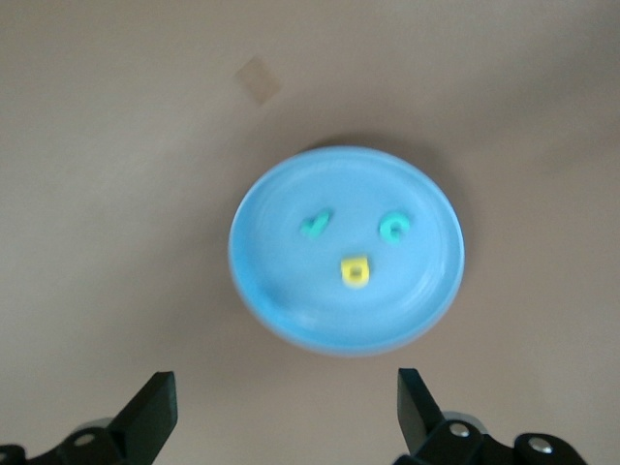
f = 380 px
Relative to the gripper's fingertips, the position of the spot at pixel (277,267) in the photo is higher.
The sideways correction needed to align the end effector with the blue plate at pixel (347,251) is 4.0 cm right.
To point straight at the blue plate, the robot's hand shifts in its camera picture up.
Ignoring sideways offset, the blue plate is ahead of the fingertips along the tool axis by 17.2 cm.
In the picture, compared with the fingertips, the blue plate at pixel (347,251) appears higher.
